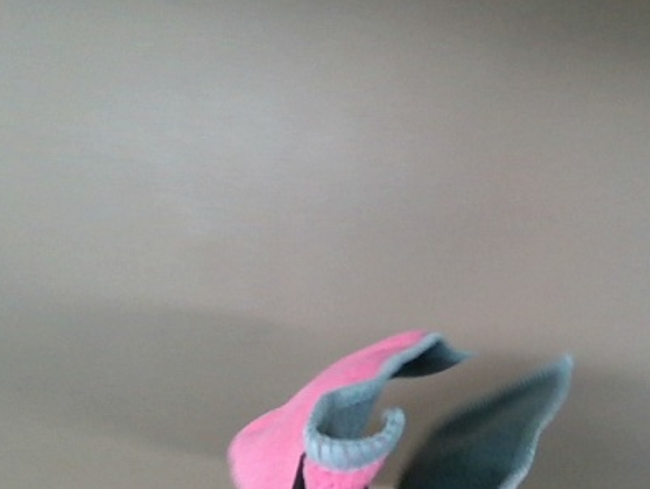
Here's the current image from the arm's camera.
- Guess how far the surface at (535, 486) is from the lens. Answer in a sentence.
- As far as I can tell, the surface at (535, 486) is 45 cm from the camera.
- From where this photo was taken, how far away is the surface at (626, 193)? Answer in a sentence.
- From the viewpoint of this photo, the surface at (626, 193) is 44 cm away.
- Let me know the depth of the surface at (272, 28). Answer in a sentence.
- From the lens, the surface at (272, 28) is about 47 cm away.
